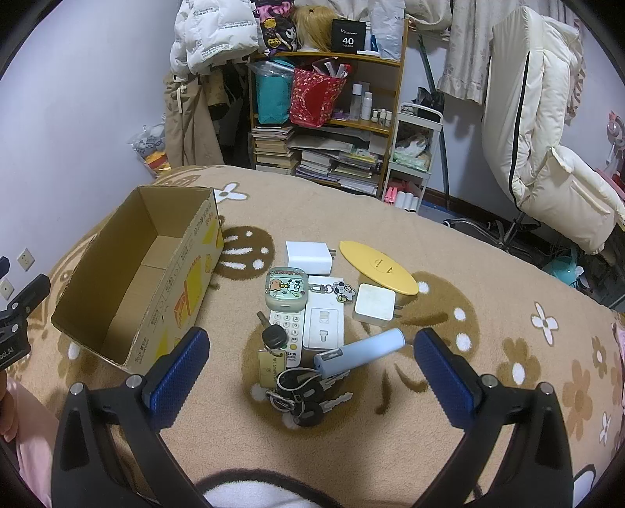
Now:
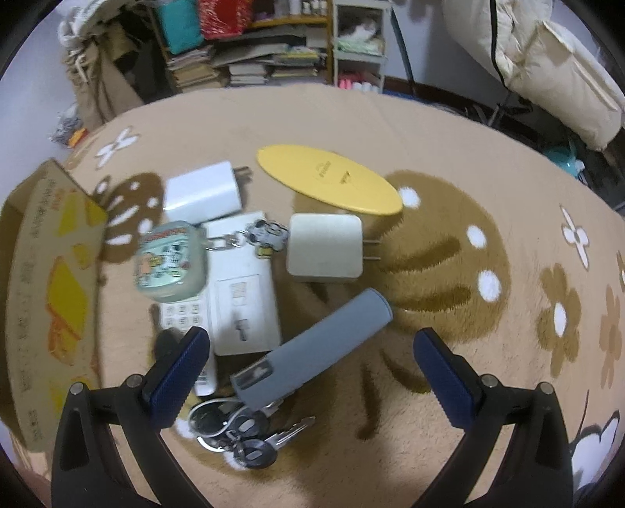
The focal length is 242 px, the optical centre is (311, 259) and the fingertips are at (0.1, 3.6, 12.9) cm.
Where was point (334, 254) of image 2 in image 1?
[379, 307]
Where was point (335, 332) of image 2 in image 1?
[375, 343]
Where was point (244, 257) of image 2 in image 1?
[330, 299]
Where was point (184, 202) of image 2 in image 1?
[297, 258]
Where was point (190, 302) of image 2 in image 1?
[292, 315]
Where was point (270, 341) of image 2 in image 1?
[338, 344]
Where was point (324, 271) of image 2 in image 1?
[373, 314]
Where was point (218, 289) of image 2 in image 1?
[312, 312]
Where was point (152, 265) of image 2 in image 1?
[280, 286]
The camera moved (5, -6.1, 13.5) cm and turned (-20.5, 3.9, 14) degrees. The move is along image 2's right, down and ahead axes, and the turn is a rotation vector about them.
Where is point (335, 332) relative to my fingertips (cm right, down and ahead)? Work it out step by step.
Same point in image 1: (375, 343)
Lens distortion: small
Without the rotation = (375, 343) rotated by (20.5, -3.9, -14) degrees = (362, 239)
Disparity in y = 239 - 332 = -93 px
Pixels from centre = 239 - 259 = -20 px
Depth = (focal length * move down - pixels from centre * move ahead) / disparity = (242 * (-6.1) - (-20) * 13.5) / (-93) = (-1476.2 - (-270)) / (-93) = -1206.2 / (-93) = 13.0 cm
Right of the camera ~ 1.3 cm
Down from the camera ~ 4.1 cm
Offset = (right, down, depth) - fingertips = (1.3, 4.1, 13.0) - (0.1, 3.6, 12.9) = (1.2, 0.5, 0.1) cm
Between the fingers? yes
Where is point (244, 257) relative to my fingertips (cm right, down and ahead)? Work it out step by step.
Same point in image 1: (330, 299)
Lens distortion: small
Without the rotation = (330, 299) rotated by (20.5, -3.9, -14) degrees = (312, 208)
Disparity in x = 312 - 244 = 68 px
Pixels from centre = 312 - 311 = 1 px
Depth = (focal length * move right - pixels from centre * move ahead) / disparity = (242 * 5 - 1 * 13.5) / 68 = (1210 - 13.5) / 68 = 1196.5 / 68 = 17.6 cm
Right of the camera = (x - centre x) * depth / focal length = (244 - 311) * 17.6 / 242 = -4.9 cm
Down from the camera = (y - centre y) * depth / focal length = (257 - 259) * 17.6 / 242 = -0.1 cm
Offset = (right, down, depth) - fingertips = (-4.9, -0.1, 17.6) - (0.1, 3.6, 12.9) = (-5.0, -3.7, 4.7) cm
Between the fingers? no
